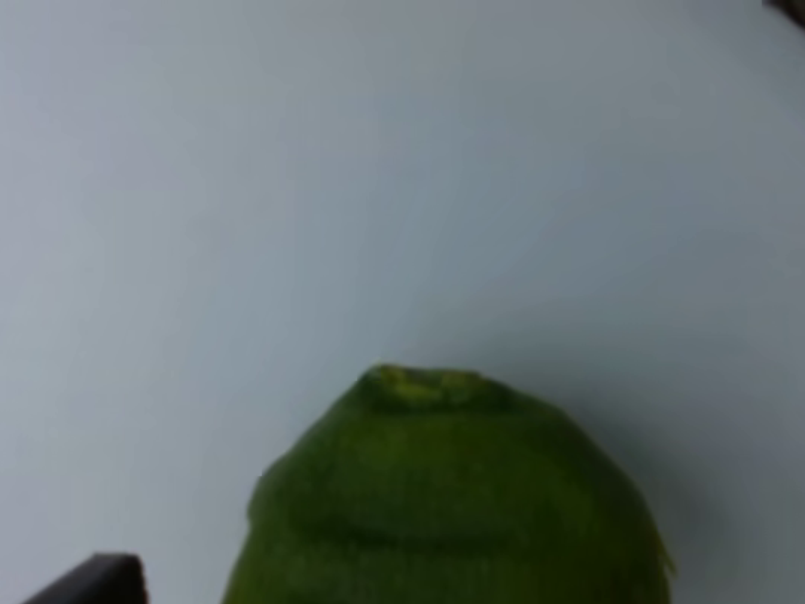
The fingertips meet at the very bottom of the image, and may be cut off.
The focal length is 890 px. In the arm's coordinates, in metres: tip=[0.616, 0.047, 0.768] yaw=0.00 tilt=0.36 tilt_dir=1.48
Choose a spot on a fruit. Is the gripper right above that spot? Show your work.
Fruit: at (447, 536)
Where the gripper would land: (509, 593)
Offset right in the image ≈ -0.008 m
Offset up in the image ≈ 0.010 m
Image right, in the arm's axes = (cos(yaw), sin(yaw)) = (cos(0.00), sin(0.00)) = (1.000, 0.000)
Image up, in the arm's axes = (-sin(yaw), cos(yaw)) = (0.000, 1.000)
Move = offset right * image right + offset up * image up = -0.008 * (1.000, 0.000) + 0.010 * (0.000, 1.000) = (-0.008, 0.010) m
Target = tip + move = (0.616, 0.047) + (-0.008, 0.010) = (0.608, 0.057) m
Distance to move = sqrt((-0.008)^2 + 0.010^2) = 0.013 m
Lined up (within 0.02 m)? 0.013 < 0.02, so yes
